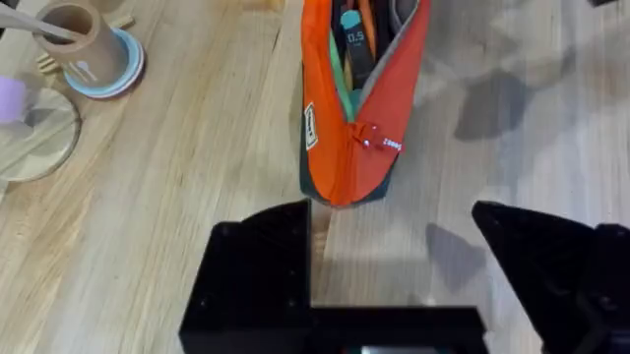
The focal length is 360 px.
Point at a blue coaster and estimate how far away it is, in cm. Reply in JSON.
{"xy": [99, 92], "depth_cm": 35.7}
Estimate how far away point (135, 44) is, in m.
0.371
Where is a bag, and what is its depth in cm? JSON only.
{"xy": [350, 147], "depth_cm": 24.7}
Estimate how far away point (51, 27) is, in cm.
31.6
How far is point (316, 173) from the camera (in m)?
0.293
